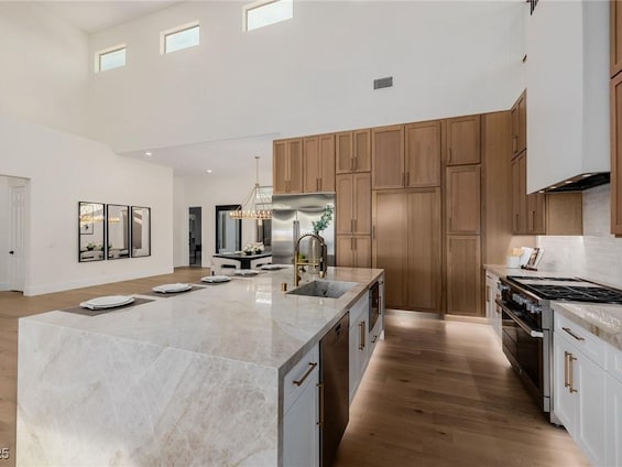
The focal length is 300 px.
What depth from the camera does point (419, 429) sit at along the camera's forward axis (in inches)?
81.5

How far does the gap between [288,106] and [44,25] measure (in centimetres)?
598

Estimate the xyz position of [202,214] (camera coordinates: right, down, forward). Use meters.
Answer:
(-3.70, -0.65, 10.12)

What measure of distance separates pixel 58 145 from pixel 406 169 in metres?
6.92

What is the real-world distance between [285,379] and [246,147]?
622 cm

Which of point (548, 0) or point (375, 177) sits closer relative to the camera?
point (548, 0)

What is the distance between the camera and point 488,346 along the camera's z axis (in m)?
3.50

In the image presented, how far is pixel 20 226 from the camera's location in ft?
20.6

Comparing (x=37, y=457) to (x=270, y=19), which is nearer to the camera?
(x=37, y=457)

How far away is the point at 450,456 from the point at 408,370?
1.09 meters

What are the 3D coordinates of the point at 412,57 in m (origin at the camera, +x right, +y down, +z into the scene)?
(1.57, -2.75, 4.81)

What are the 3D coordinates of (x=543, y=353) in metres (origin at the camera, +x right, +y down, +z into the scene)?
(1.54, 0.80, 2.09)

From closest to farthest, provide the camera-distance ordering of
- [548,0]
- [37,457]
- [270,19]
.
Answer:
[37,457] < [548,0] < [270,19]

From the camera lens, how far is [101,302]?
163 centimetres

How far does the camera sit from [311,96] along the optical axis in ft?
17.7

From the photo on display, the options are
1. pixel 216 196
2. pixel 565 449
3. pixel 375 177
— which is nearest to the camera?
pixel 565 449

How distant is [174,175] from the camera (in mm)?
9788

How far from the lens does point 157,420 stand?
109cm

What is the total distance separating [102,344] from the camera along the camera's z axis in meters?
1.20

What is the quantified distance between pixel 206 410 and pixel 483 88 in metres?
5.26

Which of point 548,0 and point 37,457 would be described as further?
point 548,0

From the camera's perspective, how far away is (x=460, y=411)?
2.27 meters

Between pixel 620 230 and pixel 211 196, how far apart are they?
31.8 feet
